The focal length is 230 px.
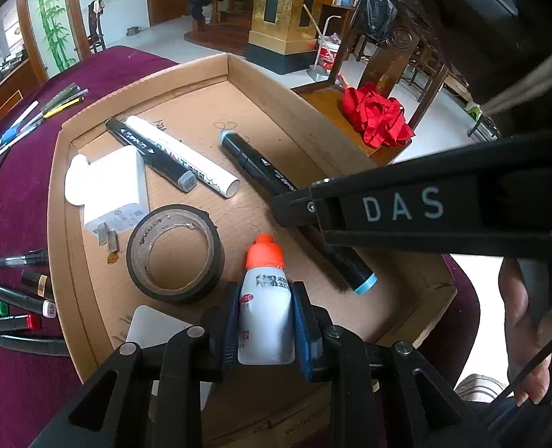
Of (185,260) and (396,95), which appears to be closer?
(185,260)

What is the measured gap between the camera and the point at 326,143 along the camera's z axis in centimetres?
16.3

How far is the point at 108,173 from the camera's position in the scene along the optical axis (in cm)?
12.8

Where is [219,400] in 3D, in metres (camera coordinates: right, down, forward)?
(-0.031, 0.101, 0.100)

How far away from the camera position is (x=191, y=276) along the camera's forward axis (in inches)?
5.12

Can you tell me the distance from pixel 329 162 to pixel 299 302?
112 millimetres

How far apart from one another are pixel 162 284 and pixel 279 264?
74 mm

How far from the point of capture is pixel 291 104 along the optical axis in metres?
0.173

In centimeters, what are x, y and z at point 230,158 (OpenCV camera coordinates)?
(-3.5, -5.1, 17.3)

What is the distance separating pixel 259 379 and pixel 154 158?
0.543 feet

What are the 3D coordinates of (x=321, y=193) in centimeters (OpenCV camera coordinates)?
(1.3, -0.9, 6.4)

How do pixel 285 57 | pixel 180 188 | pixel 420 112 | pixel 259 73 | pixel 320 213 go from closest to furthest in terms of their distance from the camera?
pixel 320 213 < pixel 180 188 < pixel 259 73 < pixel 420 112 < pixel 285 57

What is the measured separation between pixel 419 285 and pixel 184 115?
0.246 meters

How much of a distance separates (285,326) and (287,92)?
17.2 centimetres

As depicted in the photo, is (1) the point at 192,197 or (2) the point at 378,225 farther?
(1) the point at 192,197

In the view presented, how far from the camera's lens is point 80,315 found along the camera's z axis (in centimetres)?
9.2

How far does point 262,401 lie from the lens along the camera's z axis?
10.2 cm

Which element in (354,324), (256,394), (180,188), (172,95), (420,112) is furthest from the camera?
(420,112)

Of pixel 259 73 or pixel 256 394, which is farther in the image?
pixel 259 73

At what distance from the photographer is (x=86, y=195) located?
0.120m

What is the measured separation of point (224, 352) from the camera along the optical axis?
0.070 m

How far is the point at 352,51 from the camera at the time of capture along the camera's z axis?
7.282 ft

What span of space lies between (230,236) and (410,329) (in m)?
0.123
